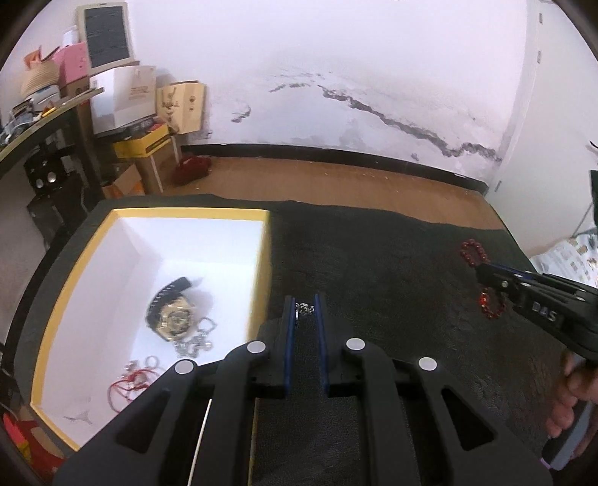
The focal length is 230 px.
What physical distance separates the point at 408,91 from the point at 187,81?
1397mm

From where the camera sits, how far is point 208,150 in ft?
4.928

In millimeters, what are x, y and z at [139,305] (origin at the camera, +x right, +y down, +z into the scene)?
(-233, 91, 272)

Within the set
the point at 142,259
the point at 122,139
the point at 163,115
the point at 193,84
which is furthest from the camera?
the point at 163,115

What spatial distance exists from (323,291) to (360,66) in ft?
4.513

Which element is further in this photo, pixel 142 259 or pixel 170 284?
pixel 142 259

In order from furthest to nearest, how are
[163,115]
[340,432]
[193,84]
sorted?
[163,115] → [193,84] → [340,432]

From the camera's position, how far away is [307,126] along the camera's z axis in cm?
136.9

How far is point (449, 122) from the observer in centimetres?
119.6

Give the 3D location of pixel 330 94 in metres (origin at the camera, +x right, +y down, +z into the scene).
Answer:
(0.194, -0.911, 1.207)

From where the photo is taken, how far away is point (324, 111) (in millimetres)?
1286

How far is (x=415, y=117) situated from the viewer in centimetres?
123.0

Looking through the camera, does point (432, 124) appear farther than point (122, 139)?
Yes

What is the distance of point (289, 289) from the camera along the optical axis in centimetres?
31.9

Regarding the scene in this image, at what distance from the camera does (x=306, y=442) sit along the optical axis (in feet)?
0.588

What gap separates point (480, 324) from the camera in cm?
27.7

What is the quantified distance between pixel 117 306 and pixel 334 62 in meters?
1.481

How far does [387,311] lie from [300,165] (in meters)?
1.351

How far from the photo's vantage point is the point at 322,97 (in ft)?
4.016

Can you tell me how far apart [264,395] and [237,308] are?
9.33 inches

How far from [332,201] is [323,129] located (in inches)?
20.88

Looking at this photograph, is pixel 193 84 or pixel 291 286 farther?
pixel 193 84

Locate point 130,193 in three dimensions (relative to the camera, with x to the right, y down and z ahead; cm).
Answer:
(-86.8, -25.1, 93.9)
